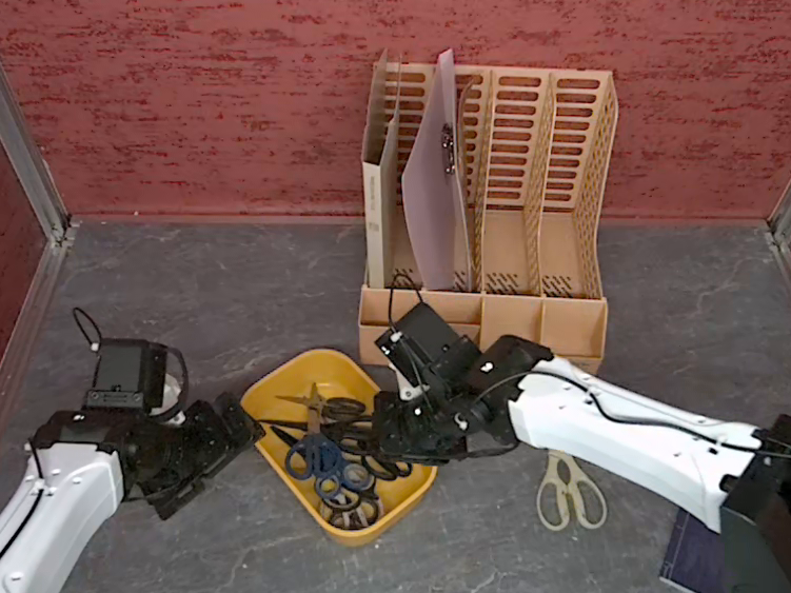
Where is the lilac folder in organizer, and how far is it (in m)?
(441, 248), 1.099 m
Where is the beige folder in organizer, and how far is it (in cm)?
(377, 248), 96.3 cm
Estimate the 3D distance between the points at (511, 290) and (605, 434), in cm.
60.3
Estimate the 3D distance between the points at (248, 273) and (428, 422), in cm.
52.2
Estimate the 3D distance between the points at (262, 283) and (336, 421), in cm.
27.7
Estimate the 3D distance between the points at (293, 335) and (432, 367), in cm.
45.8
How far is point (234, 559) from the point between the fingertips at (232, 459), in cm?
12.3
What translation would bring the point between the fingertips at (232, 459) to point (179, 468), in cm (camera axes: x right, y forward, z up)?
-2.5, -12.7, 2.0
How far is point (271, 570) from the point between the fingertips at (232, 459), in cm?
13.8
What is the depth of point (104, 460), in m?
0.580
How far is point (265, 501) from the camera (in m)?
0.934
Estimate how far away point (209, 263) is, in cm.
118.3
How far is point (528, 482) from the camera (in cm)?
95.3
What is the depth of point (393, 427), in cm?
77.3
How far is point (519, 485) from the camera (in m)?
0.952
